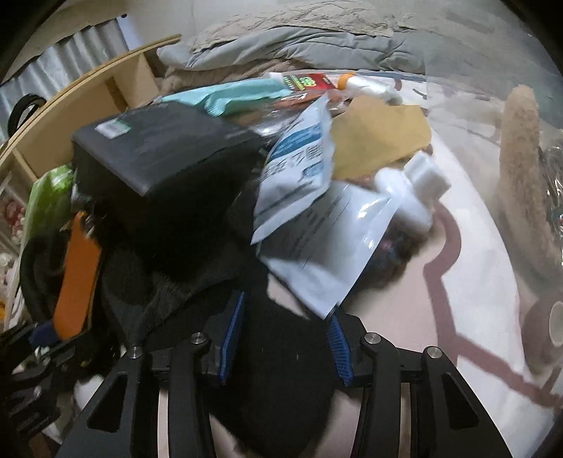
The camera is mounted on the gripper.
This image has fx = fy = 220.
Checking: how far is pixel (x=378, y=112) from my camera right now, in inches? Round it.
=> 6 in.
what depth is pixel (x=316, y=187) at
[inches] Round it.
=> 3 in.
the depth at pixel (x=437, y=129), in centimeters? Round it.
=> 18 cm.
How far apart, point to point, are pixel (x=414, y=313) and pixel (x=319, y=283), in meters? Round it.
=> 0.06 m.
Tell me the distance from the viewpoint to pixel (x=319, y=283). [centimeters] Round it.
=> 10 cm.
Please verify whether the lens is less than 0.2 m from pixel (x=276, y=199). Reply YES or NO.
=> YES.
